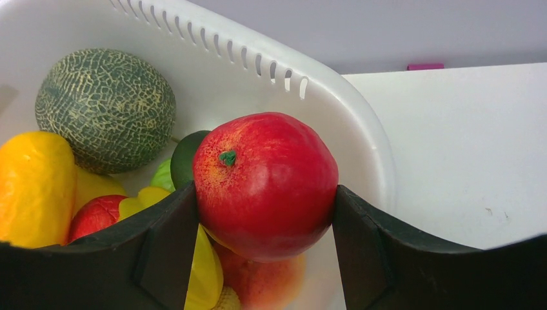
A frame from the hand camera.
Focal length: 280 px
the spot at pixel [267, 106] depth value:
22 cm
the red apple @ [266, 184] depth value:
12 cm
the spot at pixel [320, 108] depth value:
18 cm
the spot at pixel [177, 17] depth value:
20 cm
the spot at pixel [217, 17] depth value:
20 cm
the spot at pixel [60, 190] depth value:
20 cm
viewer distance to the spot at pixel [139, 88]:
24 cm
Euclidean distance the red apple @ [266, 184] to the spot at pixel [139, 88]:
18 cm
